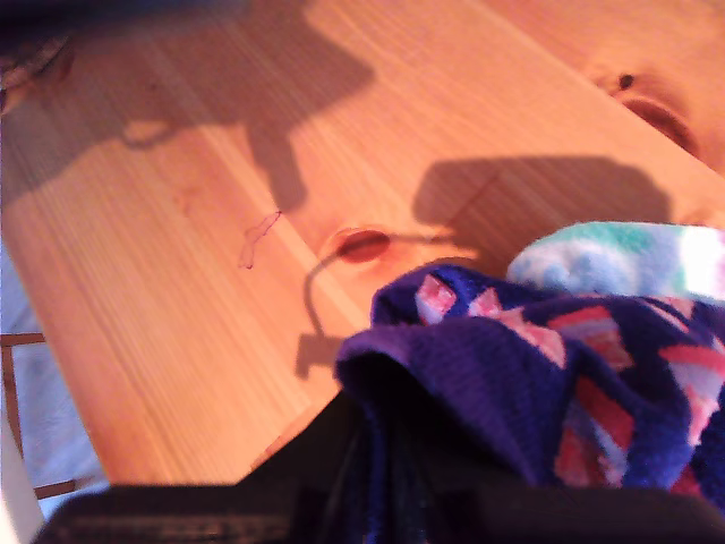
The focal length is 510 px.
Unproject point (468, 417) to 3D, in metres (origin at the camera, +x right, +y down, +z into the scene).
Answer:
(0.017, 0.026, 0.091)

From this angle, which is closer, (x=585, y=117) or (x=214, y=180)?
(x=585, y=117)

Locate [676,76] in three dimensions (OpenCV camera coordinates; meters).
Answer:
(0.119, -0.076, 0.201)

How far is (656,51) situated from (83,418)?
353 mm

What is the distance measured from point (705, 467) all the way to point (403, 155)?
171mm

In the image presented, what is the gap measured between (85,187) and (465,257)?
269 millimetres

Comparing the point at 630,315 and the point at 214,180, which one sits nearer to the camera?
the point at 630,315

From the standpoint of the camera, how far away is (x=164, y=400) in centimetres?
28.8

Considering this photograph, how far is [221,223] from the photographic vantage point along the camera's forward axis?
29.1 centimetres

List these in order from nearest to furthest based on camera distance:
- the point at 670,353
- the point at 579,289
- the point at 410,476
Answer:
the point at 410,476, the point at 670,353, the point at 579,289

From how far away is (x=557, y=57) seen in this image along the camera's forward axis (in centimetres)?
22.3

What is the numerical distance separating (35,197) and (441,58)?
306mm

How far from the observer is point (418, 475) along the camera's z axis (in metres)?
0.083

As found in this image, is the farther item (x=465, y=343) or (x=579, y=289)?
(x=579, y=289)

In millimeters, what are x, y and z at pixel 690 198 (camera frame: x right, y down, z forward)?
(119, -27, 192)

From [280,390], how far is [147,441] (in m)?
0.092

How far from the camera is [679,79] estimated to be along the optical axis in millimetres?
201

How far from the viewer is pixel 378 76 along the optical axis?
0.857 feet

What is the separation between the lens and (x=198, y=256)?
295 millimetres

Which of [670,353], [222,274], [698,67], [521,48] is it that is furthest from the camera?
[222,274]

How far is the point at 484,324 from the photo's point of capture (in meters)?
0.106

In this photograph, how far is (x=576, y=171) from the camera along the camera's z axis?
21.2 centimetres

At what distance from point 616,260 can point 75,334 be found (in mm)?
314
